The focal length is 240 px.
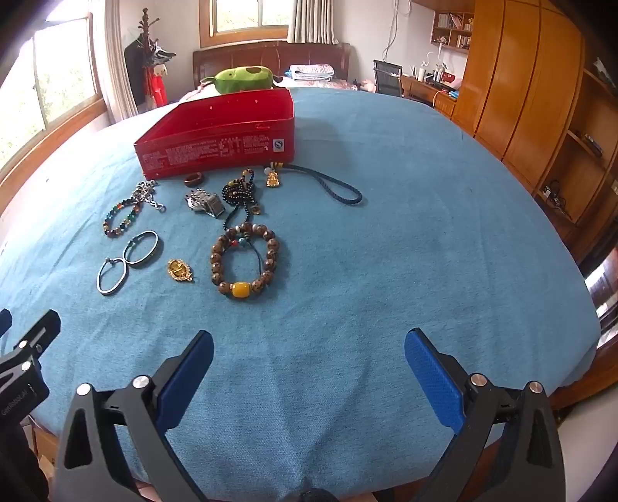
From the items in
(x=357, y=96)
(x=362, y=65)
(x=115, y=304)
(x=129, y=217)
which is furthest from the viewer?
(x=362, y=65)

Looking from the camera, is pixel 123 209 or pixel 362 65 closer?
pixel 123 209

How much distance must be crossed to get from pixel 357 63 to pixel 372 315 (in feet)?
10.15

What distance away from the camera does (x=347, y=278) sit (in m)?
0.20

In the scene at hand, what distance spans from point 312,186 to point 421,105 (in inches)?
29.57

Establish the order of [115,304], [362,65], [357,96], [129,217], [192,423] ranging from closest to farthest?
[192,423] < [115,304] < [129,217] < [357,96] < [362,65]

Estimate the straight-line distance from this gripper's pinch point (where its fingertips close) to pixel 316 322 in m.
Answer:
0.05

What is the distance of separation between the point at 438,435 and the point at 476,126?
6.938 feet

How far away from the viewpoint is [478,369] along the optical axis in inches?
6.05

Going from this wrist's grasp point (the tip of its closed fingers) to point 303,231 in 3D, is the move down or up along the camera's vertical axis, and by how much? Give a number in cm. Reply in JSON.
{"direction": "up", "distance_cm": 6.9}

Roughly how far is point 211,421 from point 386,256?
20.7 centimetres

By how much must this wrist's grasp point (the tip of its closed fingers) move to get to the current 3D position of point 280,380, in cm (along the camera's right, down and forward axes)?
(-2.1, 4.6, 2.2)

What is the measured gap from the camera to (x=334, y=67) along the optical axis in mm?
2018

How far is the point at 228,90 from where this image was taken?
1.770ft

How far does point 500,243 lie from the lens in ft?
0.82

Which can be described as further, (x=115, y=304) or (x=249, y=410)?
(x=115, y=304)

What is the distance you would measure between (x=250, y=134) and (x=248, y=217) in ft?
0.41

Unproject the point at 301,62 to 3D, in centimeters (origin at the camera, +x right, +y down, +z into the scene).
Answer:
(-8.6, -225.3, 195.4)

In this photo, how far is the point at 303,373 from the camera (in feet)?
0.51

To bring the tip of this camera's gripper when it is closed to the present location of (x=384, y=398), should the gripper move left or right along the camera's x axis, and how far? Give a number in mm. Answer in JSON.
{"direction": "right", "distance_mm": 53}

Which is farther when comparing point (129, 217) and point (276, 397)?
point (129, 217)

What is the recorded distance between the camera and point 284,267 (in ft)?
0.69

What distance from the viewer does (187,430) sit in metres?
0.12

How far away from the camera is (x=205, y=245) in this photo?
219 millimetres

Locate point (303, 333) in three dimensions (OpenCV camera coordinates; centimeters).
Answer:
(-0.4, 5.3, 17.4)

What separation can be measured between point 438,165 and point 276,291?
14.45 inches

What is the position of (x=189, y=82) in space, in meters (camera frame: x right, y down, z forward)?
(-1.386, -2.096, 1.873)
